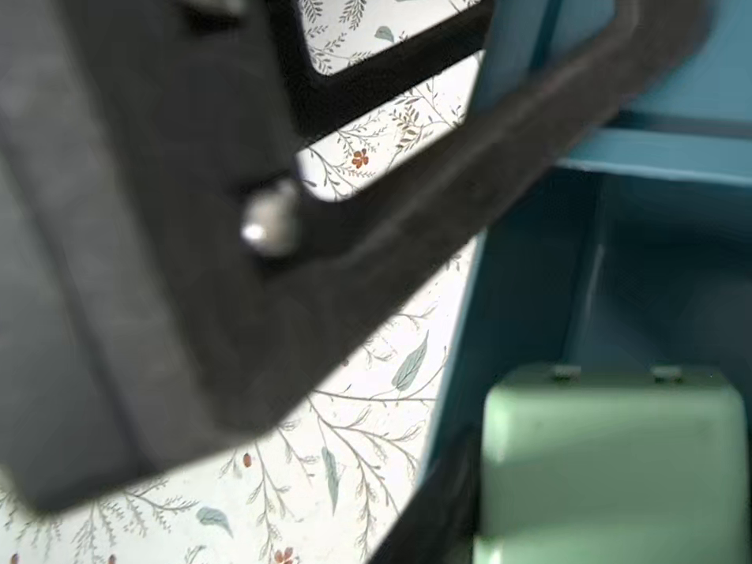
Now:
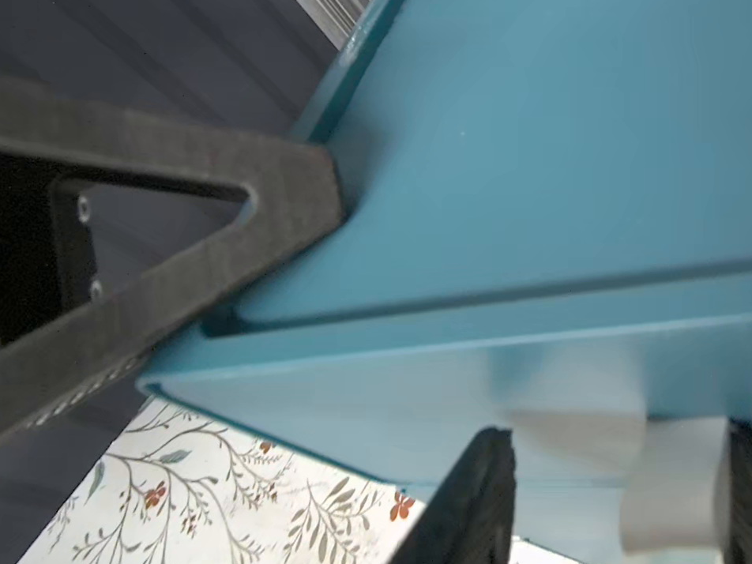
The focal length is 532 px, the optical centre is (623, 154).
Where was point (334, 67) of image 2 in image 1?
out of view
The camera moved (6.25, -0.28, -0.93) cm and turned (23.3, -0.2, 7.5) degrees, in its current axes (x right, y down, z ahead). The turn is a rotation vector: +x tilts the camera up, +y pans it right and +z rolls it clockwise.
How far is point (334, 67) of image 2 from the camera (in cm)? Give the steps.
Same point in image 1: out of view, so can't triangulate
Estimated depth ≈ 14.0 cm
